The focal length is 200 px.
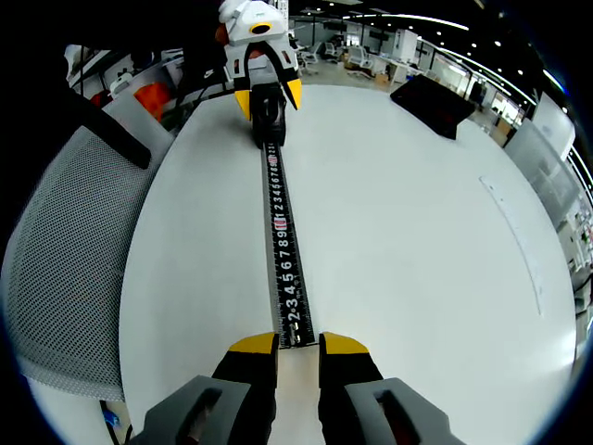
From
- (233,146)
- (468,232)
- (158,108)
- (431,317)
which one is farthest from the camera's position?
(158,108)

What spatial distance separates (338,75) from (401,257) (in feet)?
13.811

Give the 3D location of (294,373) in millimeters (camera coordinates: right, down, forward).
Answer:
(-3, 94, 111)

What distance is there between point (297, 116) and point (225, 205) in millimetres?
239

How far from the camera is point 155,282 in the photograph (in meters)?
0.141

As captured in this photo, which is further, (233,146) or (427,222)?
(233,146)

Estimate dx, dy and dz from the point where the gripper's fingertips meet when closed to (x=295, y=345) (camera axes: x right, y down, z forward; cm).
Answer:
(-0.7, 1.2, -0.8)

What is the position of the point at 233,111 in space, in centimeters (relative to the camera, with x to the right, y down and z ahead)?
(-14.3, -26.8, 34.6)

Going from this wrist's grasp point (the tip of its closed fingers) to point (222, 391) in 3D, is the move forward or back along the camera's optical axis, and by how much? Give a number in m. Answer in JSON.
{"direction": "back", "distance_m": 0.079}

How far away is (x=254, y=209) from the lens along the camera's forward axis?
18.7 centimetres

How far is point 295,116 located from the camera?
31.6 centimetres

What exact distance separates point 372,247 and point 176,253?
0.179 m

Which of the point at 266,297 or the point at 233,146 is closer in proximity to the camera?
the point at 266,297

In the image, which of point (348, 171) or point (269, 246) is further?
point (348, 171)

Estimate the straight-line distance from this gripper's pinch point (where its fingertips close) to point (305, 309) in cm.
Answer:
1.3

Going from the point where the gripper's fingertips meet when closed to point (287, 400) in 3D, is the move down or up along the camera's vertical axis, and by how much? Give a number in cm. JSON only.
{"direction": "down", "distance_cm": 5.2}

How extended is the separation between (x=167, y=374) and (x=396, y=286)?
20.2cm

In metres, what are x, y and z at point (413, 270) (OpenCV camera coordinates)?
(0.101, 0.030, 0.150)

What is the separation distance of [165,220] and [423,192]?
0.993ft

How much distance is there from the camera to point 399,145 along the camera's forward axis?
0.865 ft

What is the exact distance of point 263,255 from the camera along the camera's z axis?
6.27 inches

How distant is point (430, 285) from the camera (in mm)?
142

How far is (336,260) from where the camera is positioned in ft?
0.515

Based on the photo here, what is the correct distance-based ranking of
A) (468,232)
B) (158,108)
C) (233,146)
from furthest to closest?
(158,108), (233,146), (468,232)

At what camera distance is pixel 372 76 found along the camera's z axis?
2889 mm

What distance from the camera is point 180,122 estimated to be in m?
1.034

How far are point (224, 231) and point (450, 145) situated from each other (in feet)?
1.473
